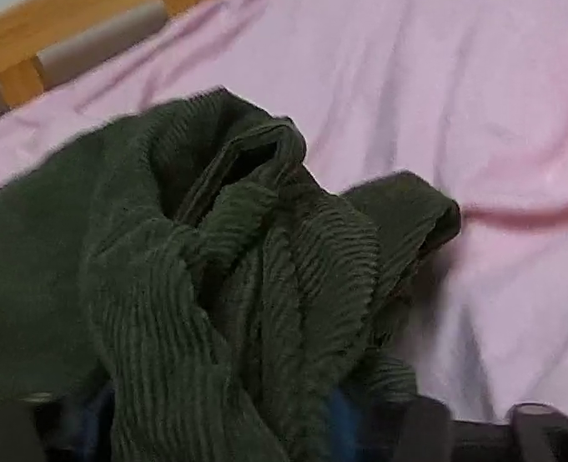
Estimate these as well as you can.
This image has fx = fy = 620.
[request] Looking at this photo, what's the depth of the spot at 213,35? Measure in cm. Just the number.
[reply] 50.0
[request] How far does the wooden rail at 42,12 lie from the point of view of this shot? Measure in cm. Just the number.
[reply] 54.8
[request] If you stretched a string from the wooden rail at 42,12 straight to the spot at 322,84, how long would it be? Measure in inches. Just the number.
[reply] 13.4
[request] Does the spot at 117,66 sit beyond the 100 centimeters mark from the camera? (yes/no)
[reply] No.
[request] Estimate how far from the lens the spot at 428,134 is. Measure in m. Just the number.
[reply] 0.268
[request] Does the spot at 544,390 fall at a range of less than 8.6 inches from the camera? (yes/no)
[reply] Yes.
